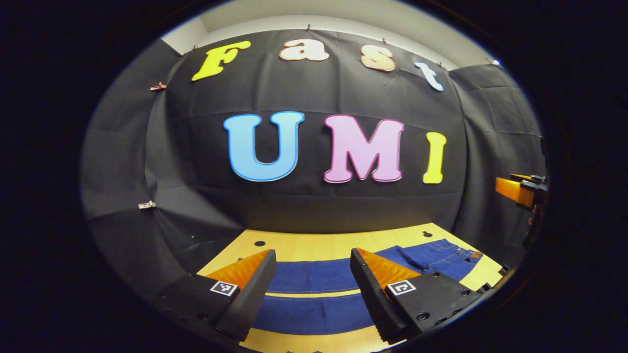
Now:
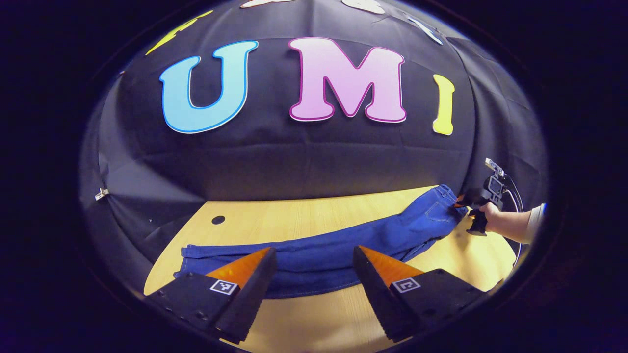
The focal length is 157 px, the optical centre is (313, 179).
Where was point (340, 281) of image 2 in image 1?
hidden
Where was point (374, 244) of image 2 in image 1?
hidden
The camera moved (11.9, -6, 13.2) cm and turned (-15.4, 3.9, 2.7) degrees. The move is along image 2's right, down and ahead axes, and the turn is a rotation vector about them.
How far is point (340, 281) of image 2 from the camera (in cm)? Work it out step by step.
Match in image 1: hidden, so can't triangulate
Depth by eye ≈ 26.4 cm
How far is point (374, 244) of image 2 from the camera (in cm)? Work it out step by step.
Match in image 1: hidden, so can't triangulate
Depth by eye ≈ 34.7 cm
